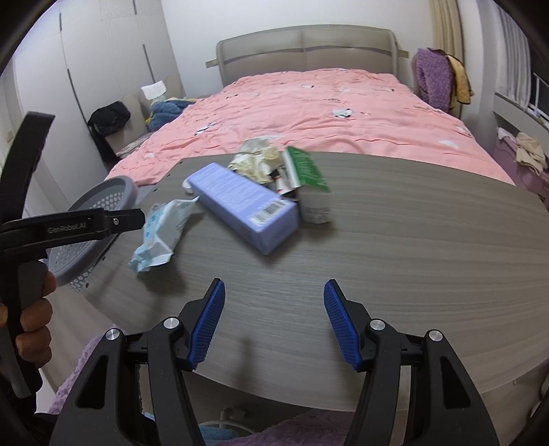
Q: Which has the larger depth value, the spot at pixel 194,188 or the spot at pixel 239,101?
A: I think the spot at pixel 239,101.
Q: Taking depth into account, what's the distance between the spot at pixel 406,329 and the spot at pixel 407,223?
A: roughly 110 millimetres
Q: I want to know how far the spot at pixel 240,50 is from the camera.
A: Looks like 1608 millimetres.
